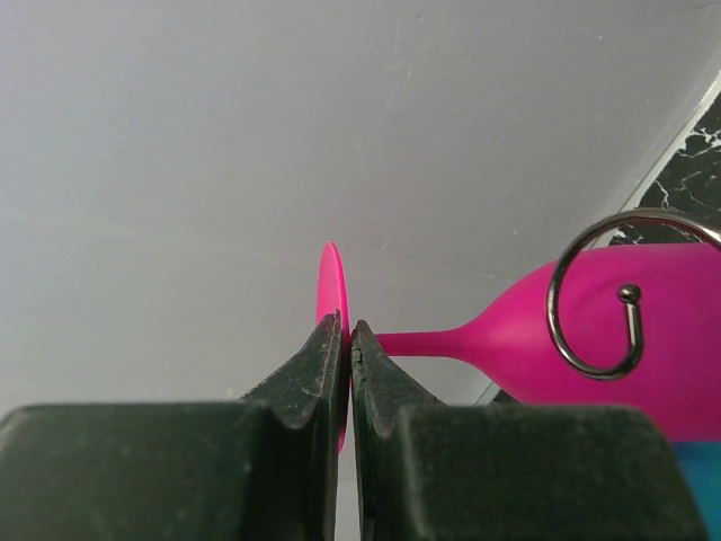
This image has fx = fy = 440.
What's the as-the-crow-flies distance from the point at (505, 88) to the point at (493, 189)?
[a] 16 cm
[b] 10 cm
b
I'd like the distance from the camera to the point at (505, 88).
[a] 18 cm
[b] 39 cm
b
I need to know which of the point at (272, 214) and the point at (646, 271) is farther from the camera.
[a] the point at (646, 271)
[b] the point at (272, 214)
b
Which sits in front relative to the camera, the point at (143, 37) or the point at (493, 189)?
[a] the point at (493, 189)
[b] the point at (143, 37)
b
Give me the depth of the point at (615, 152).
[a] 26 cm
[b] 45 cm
b
